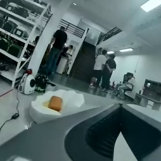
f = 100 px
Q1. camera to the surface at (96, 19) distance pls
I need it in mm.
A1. It's about 6897 mm away.

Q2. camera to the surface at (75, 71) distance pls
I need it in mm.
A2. It's about 5021 mm away.

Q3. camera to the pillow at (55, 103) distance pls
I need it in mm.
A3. It's about 1626 mm away.

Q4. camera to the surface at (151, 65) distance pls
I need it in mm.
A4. It's about 2918 mm away.

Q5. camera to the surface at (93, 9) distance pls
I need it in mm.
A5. It's about 2348 mm away.

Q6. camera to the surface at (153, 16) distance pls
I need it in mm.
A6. It's about 1541 mm away.

